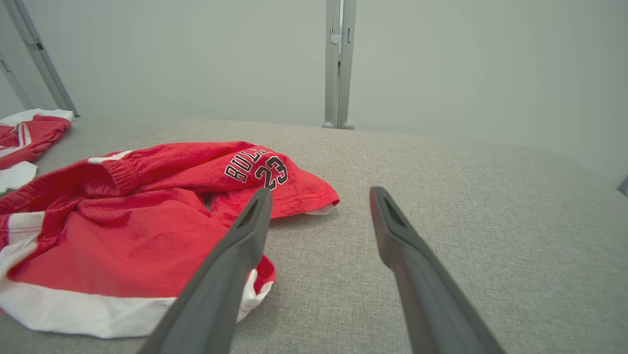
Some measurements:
> Which is the far one, the spot at pixel [389, 329] or the spot at pixel [154, 28]?
The spot at pixel [154, 28].
> Which is the far one, the spot at pixel [148, 248] or the spot at pixel [154, 60]?
The spot at pixel [154, 60].
> Which is the far one, the spot at pixel [136, 195] or the spot at pixel [558, 141]?
The spot at pixel [558, 141].
> From the viewpoint of this shot, is the spot at pixel [323, 221] under 23 in away?
Yes.
> How distant is the spot at pixel [154, 60] from the spot at pixel [323, 221]? (in inches)
Roughly 30.5 in.
